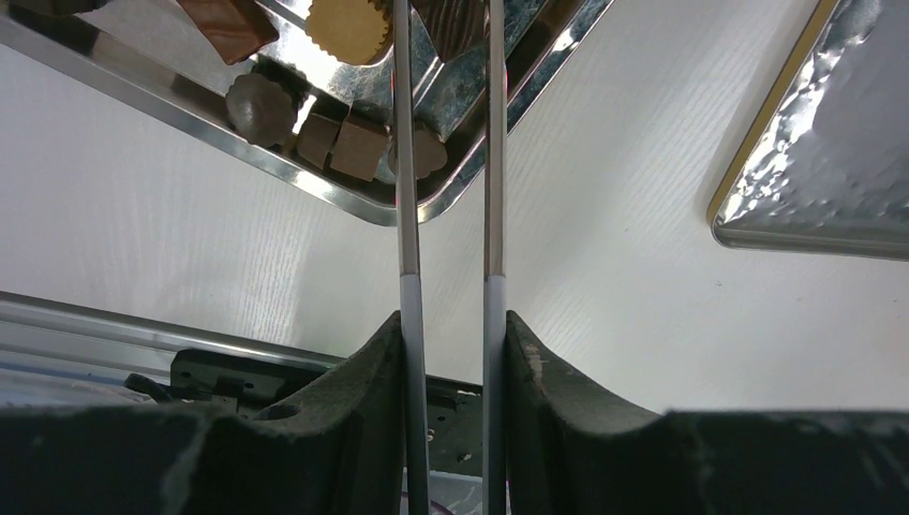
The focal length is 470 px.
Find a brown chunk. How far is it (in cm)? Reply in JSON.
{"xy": [361, 145], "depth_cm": 20.3}
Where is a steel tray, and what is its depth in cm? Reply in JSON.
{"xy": [131, 48], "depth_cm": 18.8}
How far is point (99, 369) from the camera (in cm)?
30.8
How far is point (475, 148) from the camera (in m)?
0.216
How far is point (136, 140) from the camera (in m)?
0.215
